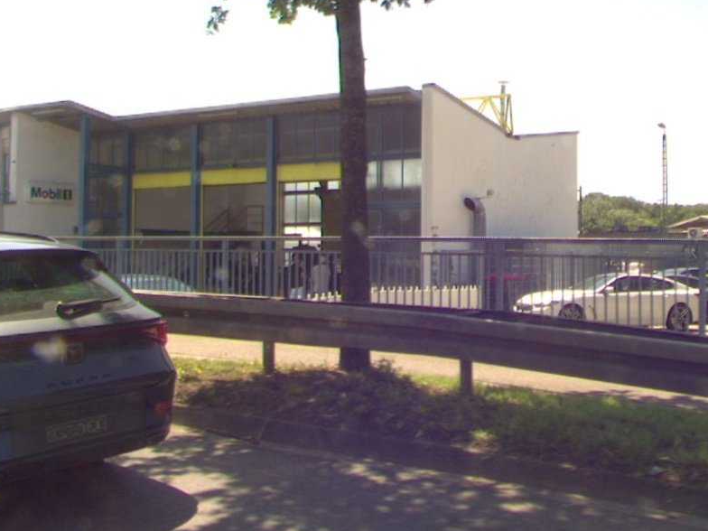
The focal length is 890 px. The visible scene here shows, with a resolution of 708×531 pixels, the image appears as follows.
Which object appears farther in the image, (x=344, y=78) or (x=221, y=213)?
(x=221, y=213)

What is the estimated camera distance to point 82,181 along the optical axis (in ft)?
97.8

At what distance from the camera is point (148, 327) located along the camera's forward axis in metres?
5.08

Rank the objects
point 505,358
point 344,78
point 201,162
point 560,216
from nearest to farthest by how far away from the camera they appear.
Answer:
point 505,358, point 344,78, point 201,162, point 560,216

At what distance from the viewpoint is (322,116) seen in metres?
26.6

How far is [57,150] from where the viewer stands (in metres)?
31.7

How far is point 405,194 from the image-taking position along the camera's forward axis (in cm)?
2490

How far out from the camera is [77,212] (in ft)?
106

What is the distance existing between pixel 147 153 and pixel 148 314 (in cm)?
2936

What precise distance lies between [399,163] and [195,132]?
779cm

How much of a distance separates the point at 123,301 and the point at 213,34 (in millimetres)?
4181

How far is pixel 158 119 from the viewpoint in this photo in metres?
29.8

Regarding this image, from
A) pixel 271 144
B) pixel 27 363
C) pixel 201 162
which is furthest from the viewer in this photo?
pixel 201 162

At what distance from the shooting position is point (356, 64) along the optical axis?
7252 millimetres

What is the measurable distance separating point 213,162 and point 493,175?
9002 mm

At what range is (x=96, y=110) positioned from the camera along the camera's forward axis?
29879mm

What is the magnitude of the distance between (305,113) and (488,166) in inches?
224

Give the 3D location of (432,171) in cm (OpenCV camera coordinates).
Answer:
(217, -249, 2421)

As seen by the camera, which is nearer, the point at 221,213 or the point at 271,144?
the point at 271,144

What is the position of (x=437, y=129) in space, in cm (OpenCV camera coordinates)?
(234, -363, 2436)

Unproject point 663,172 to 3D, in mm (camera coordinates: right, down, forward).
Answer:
(19574, -5596, 53776)

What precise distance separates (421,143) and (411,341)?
18332 mm

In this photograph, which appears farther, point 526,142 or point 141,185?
point 141,185
